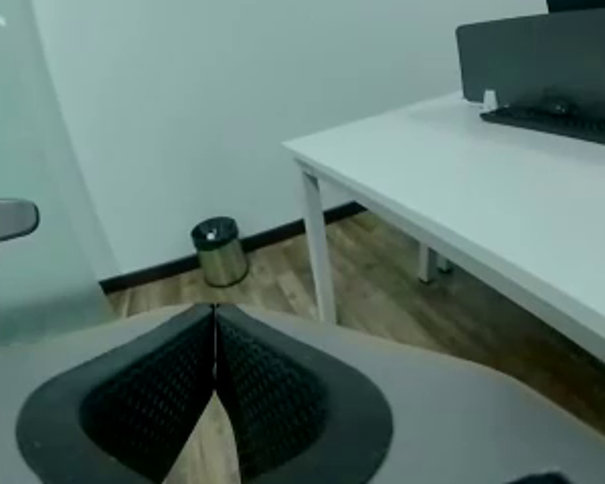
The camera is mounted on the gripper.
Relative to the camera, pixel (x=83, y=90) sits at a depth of 1.065 m.
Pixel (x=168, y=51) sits 1.145 m from the camera.
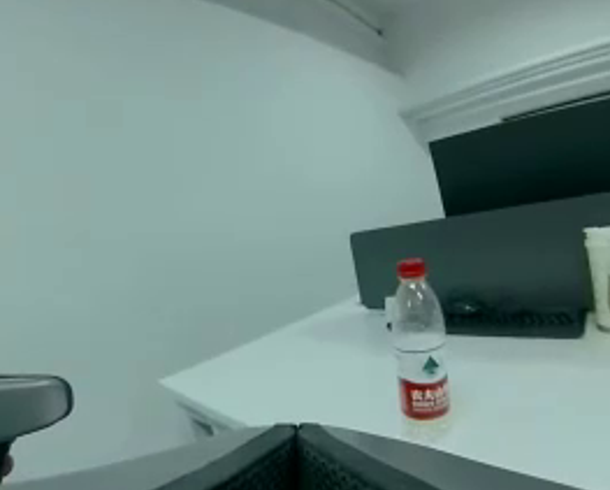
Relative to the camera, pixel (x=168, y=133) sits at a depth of 1.553 m.
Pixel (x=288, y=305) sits 1.939 m from the camera.
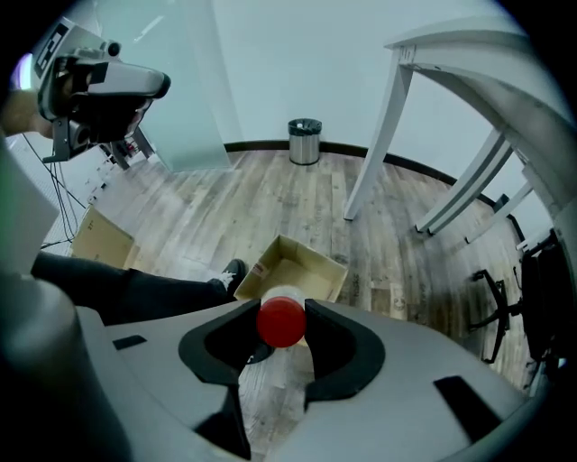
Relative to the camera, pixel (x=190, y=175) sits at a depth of 1.090 m.
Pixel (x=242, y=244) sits 0.691 m from the camera.
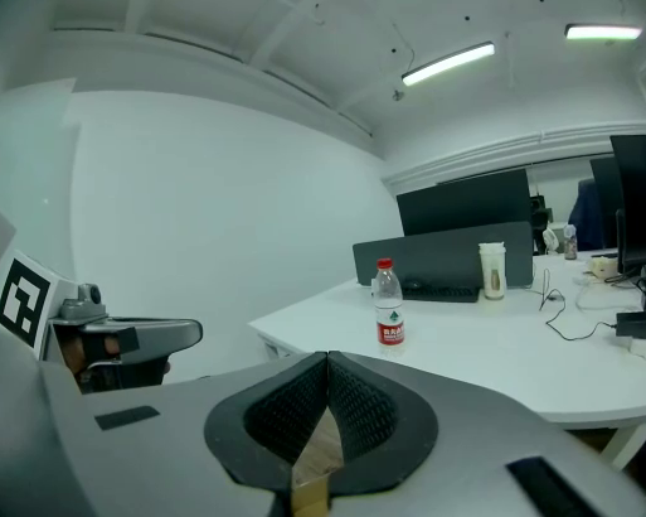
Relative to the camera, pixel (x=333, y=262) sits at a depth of 2.126 m.
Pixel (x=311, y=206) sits 1.992 m from the camera.
